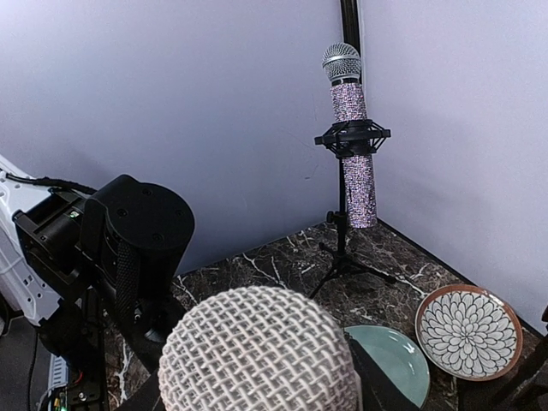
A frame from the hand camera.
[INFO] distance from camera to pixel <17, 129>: 16.4 inches
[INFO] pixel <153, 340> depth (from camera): 7.1 inches
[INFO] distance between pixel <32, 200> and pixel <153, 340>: 6.2 inches
